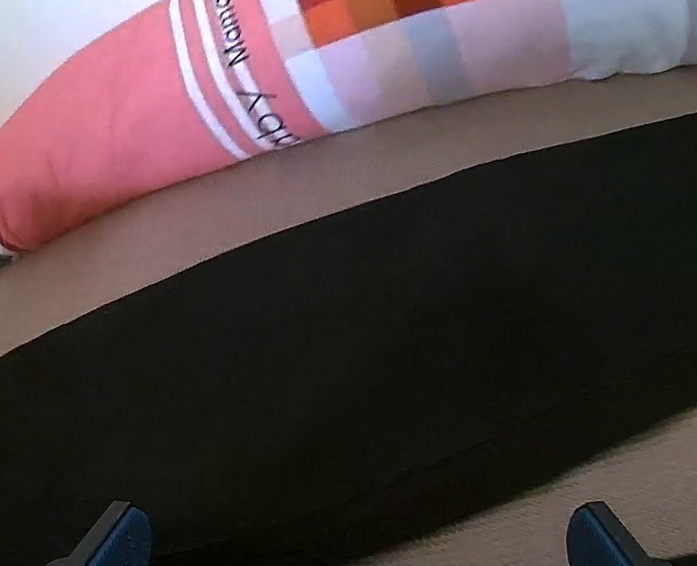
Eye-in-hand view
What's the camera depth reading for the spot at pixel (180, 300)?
around 295 mm
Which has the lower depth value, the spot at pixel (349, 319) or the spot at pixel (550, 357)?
the spot at pixel (550, 357)
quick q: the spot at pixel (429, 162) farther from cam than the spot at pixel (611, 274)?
yes
